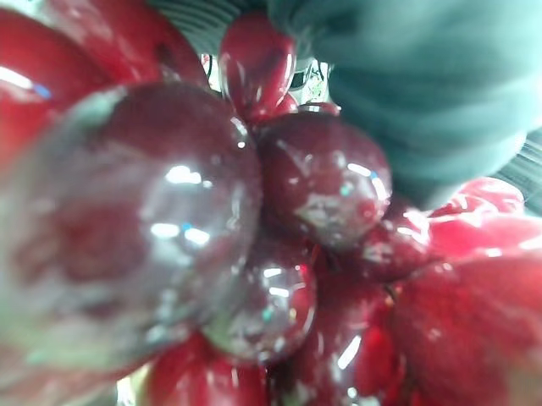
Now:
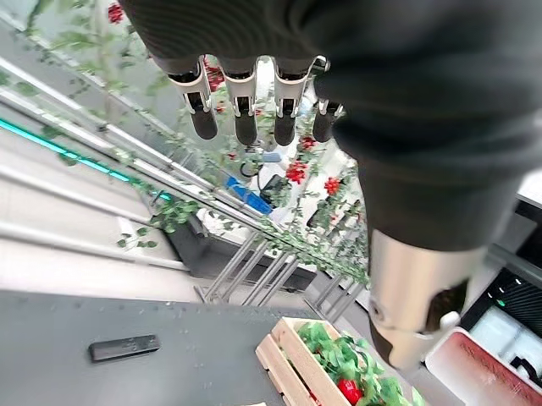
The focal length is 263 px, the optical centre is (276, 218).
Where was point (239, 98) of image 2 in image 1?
moved
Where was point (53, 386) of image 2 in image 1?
out of view
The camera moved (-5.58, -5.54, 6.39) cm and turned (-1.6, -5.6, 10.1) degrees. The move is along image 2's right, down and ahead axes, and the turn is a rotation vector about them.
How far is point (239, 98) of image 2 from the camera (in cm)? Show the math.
Same point in image 1: it moved, so can't triangulate
Depth ≈ 15.5 cm
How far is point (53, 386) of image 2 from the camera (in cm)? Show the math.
Same point in image 1: out of view, so can't triangulate
Depth ≈ 39.2 cm
